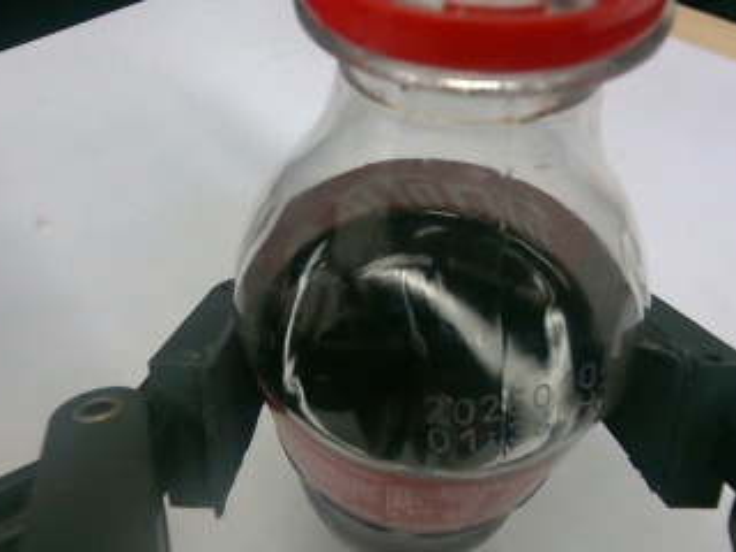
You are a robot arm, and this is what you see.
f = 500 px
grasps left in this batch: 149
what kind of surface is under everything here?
Plain white surface
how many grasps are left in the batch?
There are 149 grasps left in the batch.
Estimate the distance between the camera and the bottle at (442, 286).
6.4 centimetres
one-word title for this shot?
Bottle
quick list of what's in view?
A clear bottle of dark liquid with a red label and red ring at its neck, held between two black gripper fingers over a white surface.
